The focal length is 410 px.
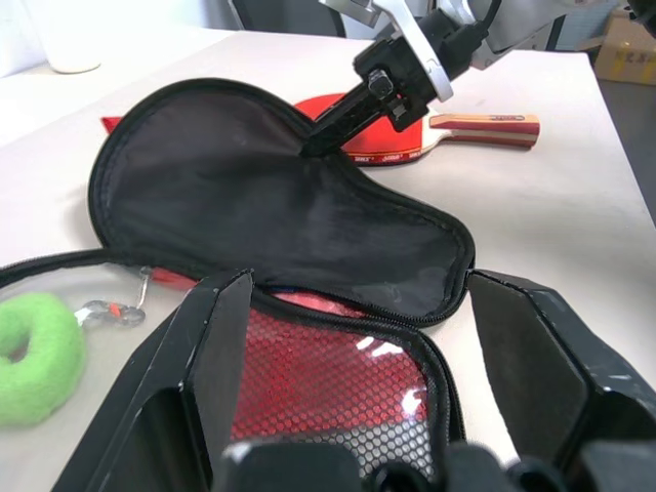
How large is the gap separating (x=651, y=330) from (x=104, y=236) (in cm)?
33.2

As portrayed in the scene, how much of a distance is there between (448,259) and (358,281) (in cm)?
6.2

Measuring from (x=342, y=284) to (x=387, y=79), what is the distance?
13.9cm

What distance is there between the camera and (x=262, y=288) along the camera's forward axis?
0.23m

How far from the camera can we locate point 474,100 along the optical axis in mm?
467

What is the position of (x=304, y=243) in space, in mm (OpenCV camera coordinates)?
(-15, -3, 268)

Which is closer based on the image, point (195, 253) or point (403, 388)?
point (403, 388)

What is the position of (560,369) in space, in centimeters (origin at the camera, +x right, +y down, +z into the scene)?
(3.8, 2.0, 6.5)

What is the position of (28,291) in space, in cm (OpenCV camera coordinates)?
(-18.8, 2.8, 25.1)

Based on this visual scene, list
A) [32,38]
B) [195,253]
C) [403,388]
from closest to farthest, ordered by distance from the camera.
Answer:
1. [403,388]
2. [195,253]
3. [32,38]

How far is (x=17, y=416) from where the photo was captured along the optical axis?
0.622 ft

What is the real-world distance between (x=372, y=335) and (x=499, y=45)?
8.67 inches

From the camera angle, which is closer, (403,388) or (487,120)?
(403,388)

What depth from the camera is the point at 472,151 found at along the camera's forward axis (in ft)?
1.25

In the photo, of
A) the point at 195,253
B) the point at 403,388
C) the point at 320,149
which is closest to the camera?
the point at 403,388

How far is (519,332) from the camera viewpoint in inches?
3.07

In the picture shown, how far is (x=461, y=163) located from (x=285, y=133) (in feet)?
0.53

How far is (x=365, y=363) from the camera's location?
194 millimetres

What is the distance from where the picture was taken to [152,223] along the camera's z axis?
0.872 ft

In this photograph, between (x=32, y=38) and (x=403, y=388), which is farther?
(x=32, y=38)

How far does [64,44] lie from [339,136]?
1.849ft

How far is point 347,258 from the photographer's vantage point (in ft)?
0.84

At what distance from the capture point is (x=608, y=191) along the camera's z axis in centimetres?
32.4
